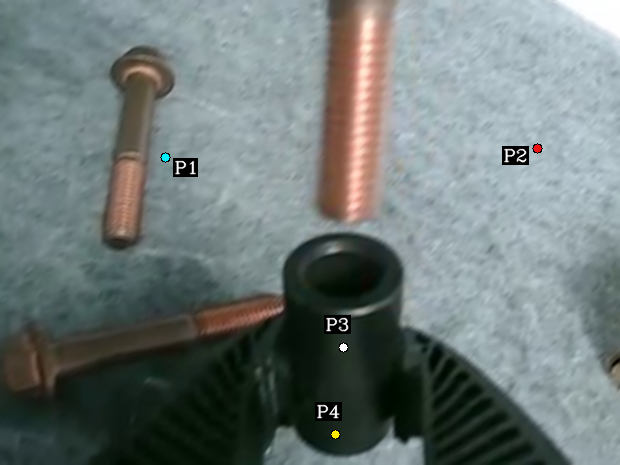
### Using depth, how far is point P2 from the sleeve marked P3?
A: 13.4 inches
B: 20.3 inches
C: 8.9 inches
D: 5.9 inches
C

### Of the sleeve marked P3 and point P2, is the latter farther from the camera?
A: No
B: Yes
B

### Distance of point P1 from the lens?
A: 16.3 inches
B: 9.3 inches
B

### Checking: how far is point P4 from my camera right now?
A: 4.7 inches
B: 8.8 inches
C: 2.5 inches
A

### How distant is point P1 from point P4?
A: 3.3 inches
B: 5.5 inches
B

